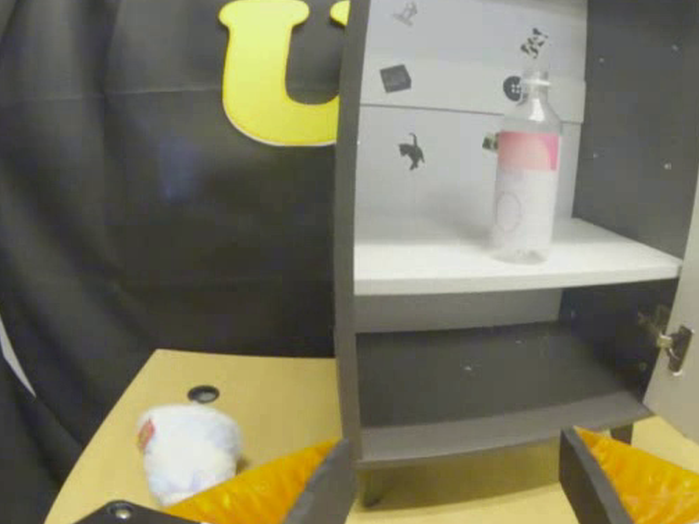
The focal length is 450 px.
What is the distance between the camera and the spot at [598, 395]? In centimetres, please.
About 49.2cm.
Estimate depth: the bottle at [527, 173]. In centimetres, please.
Roughly 39.8cm.
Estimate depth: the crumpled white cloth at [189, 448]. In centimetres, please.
Maybe 48.5cm.
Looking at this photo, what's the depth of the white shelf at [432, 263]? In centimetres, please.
The white shelf at [432, 263] sits about 43.8cm away.
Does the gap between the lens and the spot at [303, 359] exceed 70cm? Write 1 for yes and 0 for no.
1
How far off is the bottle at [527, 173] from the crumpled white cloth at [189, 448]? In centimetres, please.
About 53.2cm.
